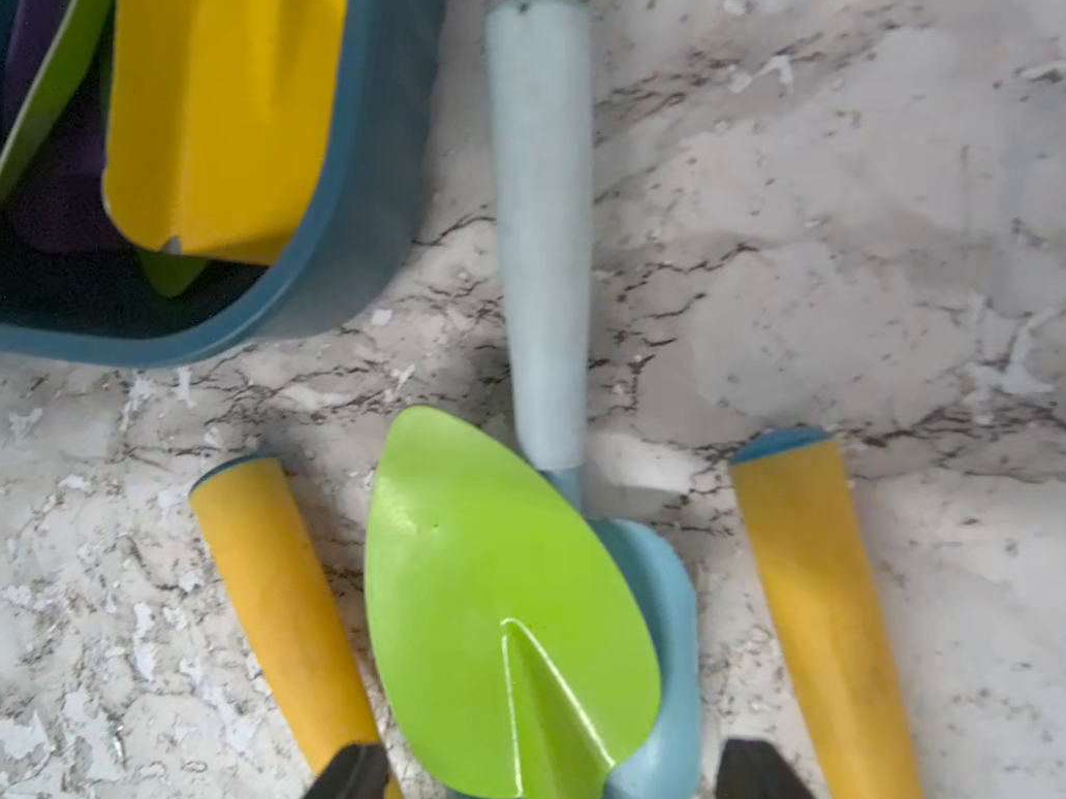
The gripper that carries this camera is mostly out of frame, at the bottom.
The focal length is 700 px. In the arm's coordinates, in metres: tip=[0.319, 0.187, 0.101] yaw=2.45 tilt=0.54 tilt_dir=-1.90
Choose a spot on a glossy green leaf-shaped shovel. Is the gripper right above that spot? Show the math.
Glossy green leaf-shaped shovel: at (512, 647)
Where the gripper would land: (606, 624)
Offset right in the picture ~ -0.024 m
Offset up in the picture ~ -0.008 m
Picture right, in the arm's axes = (cos(yaw), sin(yaw)) = (cos(2.45), sin(2.45)) = (-0.770, 0.638)
Picture up, in the arm's axes = (-sin(yaw), cos(yaw)) = (-0.638, -0.770)
Move = offset right * picture right + offset up * picture up = -0.024 * (-0.770, 0.638) + (-0.008) * (-0.638, -0.770) = (0.024, -0.009) m
New position = tip + move = (0.319, 0.187) + (0.024, -0.009) = (0.343, 0.178) m
Length of the move = sqrt(0.024**2 + (-0.009)**2) = 0.026 m
Lined up (within 0.02 m)? 0.026 >= 0.02, so no
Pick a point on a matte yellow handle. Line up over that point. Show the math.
Matte yellow handle: at (794, 501)
Where the gripper would land: (606, 624)
Offset right in the picture ~ 0.044 m
Offset up in the picture ~ 0.031 m
Picture right, in the arm's axes = (cos(yaw), sin(yaw)) = (cos(2.45), sin(2.45)) = (-0.770, 0.638)
Picture up, in the arm's axes = (-sin(yaw), cos(yaw)) = (-0.638, -0.770)
Move = offset right * picture right + offset up * picture up = 0.044 * (-0.770, 0.638) + 0.031 * (-0.638, -0.770) = (-0.054, 0.004) m
New position = tip + move = (0.319, 0.187) + (-0.054, 0.004) = (0.265, 0.191) m
Length of the move = sqrt((-0.054)**2 + 0.004**2) = 0.054 m
Lined up to begin with (within 0.02 m)? 0.054 >= 0.02, so no
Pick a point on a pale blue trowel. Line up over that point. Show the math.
Pale blue trowel: at (540, 28)
Where the gripper would land: (606, 624)
Offset right in the picture ~ -0.009 m
Offset up in the picture ~ 0.126 m
Picture right, in the arm's axes = (cos(yaw), sin(yaw)) = (cos(2.45), sin(2.45)) = (-0.770, 0.638)
Picture up, in the arm's axes = (-sin(yaw), cos(yaw)) = (-0.638, -0.770)
Move = offset right * picture right + offset up * picture up = -0.009 * (-0.770, 0.638) + 0.126 * (-0.638, -0.770) = (-0.073, -0.103) m
New position = tip + move = (0.319, 0.187) + (-0.073, -0.103) = (0.246, 0.084) m
Length of the move = sqrt((-0.073)**2 + (-0.103)**2) = 0.126 m
Lined up to begin with (within 0.02 m)? 0.126 >= 0.02, so no
